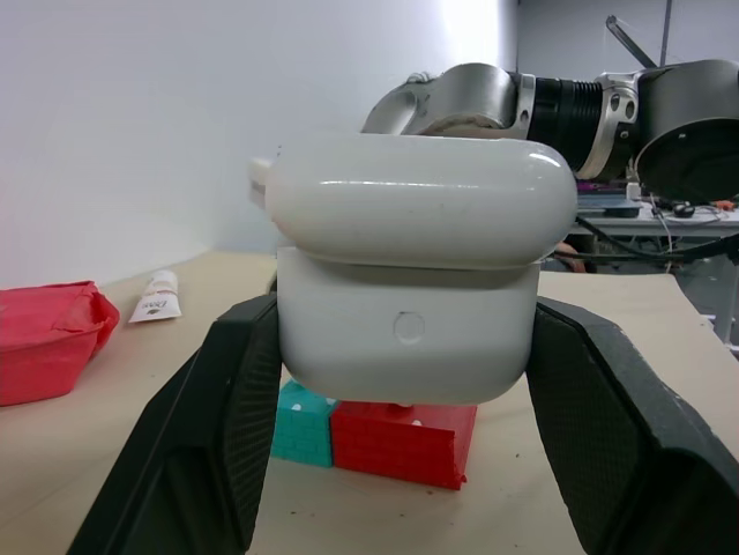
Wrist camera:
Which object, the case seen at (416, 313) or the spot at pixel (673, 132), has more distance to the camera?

the spot at pixel (673, 132)

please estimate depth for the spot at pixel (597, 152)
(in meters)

~0.262 meters

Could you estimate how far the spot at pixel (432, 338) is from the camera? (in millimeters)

~84 millimeters

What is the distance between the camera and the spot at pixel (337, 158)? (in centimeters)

~7.6 centimeters

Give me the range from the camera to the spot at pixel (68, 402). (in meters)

~0.375 meters

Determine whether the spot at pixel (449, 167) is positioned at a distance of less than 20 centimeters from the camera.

yes

